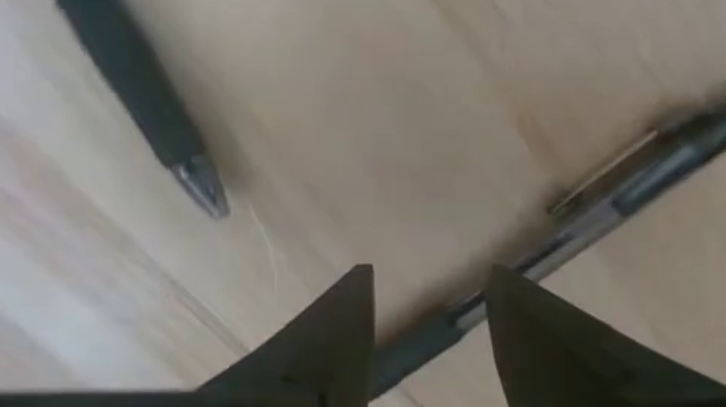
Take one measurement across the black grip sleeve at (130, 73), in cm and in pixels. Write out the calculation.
Physical size ≈ 1.2 cm
Opposite edges: (111, 86), (155, 58)
Size in pixels = √((155 - 111)² + (86 - 58)²) = 52 px
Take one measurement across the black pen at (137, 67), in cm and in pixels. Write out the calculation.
Physical size ≈ 1.2 cm
Opposite edges: (110, 85), (155, 56)
Size in pixels = √((155 - 110)² + (85 - 56)²) = 54 px
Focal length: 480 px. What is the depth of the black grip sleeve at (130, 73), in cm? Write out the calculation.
Distance = focal length · physical size / size in pixels = 480 · 1.2 / 52 = 11.1 cm
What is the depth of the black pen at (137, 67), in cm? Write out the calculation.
Distance = focal length · physical size / size in pixels = 480 · 1.2 / 54 = 10.7 cm
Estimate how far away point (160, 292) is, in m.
0.134
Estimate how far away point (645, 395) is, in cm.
4.9
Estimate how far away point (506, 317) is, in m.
0.087
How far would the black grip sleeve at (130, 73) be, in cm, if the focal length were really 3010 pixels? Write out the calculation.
Distance = focal length · physical size / size in pixels = 3010 · 1.2 / 52 = 69.5 cm
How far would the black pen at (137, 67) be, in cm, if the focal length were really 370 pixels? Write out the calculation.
Distance = focal length · physical size / size in pixels = 370 · 1.2 / 54 = 8.2 cm
